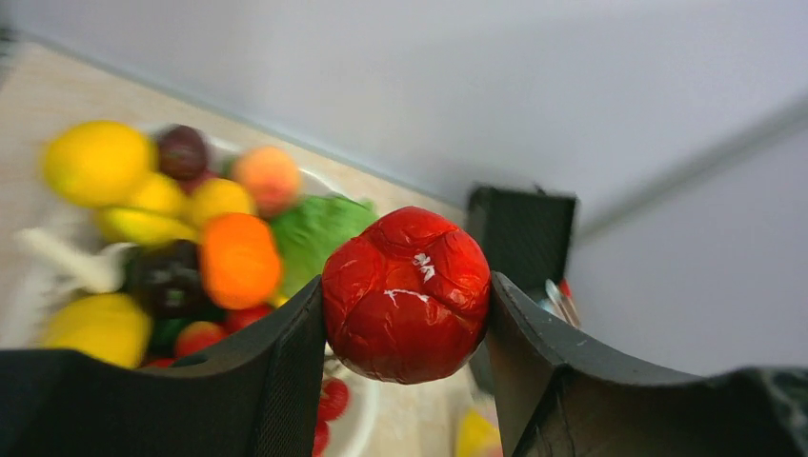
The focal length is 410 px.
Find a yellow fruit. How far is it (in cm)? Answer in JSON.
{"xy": [99, 157], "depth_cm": 29.7}
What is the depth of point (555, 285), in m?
0.910
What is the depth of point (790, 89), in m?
0.759
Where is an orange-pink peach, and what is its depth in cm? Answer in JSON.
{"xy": [265, 168], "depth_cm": 42.4}
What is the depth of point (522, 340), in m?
0.094
